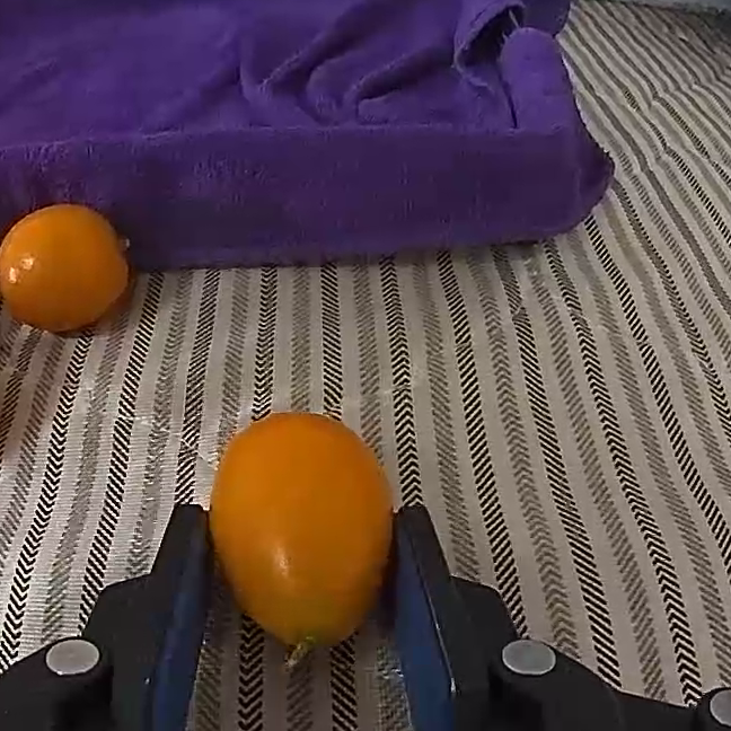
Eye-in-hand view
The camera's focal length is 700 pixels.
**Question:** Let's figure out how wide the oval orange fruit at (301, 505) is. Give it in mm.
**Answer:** roughly 29 mm

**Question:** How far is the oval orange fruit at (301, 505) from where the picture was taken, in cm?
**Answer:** roughly 10.5 cm

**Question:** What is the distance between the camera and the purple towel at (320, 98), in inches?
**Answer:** roughly 9.1 in

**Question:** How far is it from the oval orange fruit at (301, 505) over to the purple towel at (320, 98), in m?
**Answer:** roughly 0.169 m

